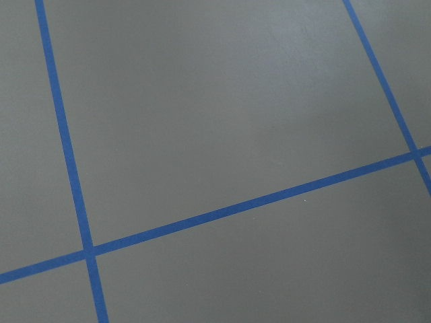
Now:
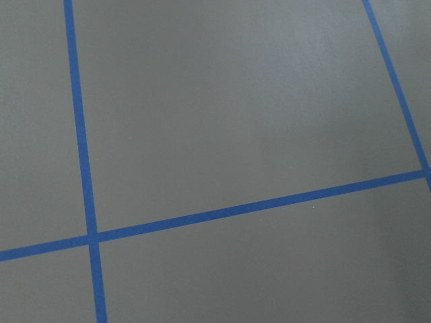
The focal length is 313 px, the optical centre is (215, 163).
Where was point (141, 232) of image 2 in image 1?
[136, 242]
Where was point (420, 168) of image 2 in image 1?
[408, 150]
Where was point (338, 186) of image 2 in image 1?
[328, 177]
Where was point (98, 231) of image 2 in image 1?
[94, 244]
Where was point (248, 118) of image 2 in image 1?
[232, 118]
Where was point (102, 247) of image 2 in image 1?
[99, 261]
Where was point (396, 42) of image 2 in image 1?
[374, 27]
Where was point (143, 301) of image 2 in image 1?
[144, 309]
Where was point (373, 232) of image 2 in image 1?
[366, 219]
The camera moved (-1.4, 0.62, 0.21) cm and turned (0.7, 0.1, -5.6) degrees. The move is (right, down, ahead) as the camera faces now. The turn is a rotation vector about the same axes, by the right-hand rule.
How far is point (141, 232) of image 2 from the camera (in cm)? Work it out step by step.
Match in image 1: (136, 242)
Lens distortion: small
With the camera's turn undone = (136, 242) rotated by (-0.7, -0.1, 5.6) degrees = (128, 238)
Disparity in x = 128 - 141 = -13 px
Pixels from centre = 128 - 215 = -87 px
Depth = (focal length * move right - pixels from centre * move ahead) / disparity = (313 * (-1.4) - (-87) * 0.21) / (-13) = (-438.2 - (-18.27)) / (-13) = -419.93 / (-13) = 32.3 cm
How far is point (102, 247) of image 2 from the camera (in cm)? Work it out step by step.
Match in image 1: (99, 261)
Lens distortion: small
With the camera's turn undone = (99, 261) rotated by (-0.7, -0.1, 5.6) degrees = (89, 253)
Disparity in x = 89 - 102 = -13 px
Pixels from centre = 89 - 215 = -126 px
Depth = (focal length * move right - pixels from centre * move ahead) / disparity = (313 * (-1.4) - (-126) * 0.21) / (-13) = (-438.2 - (-26.46)) / (-13) = -411.74 / (-13) = 31.7 cm
